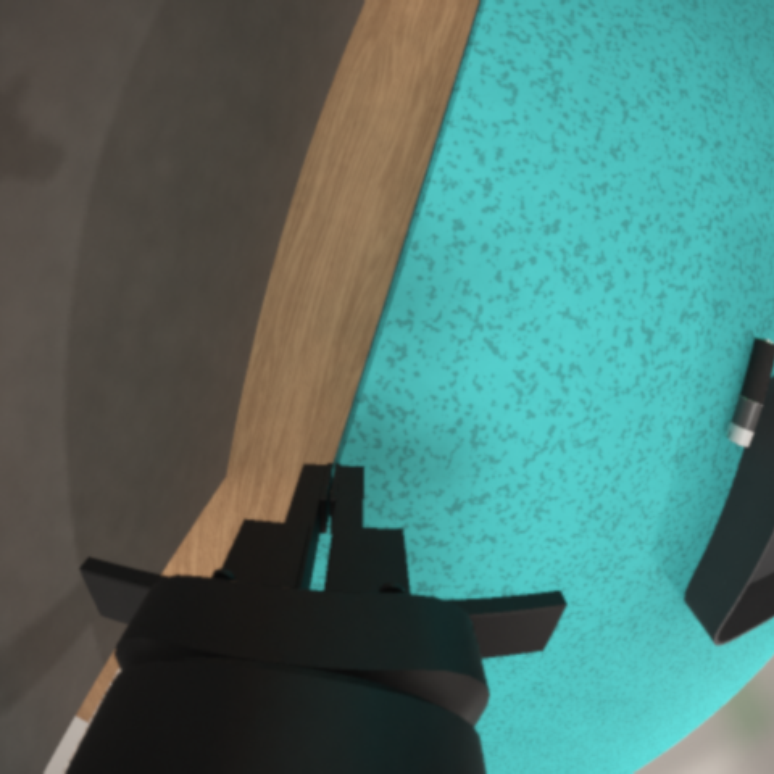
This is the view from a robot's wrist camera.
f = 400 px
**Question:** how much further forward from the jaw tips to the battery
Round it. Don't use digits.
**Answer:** two centimetres

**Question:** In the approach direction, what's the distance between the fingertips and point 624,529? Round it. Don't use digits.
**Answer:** four centimetres

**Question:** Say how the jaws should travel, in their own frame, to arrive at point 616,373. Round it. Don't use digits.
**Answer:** right by fourteen centimetres, up by three centimetres, forward by four centimetres

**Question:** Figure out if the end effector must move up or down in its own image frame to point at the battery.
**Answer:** up

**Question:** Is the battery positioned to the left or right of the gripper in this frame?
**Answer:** right

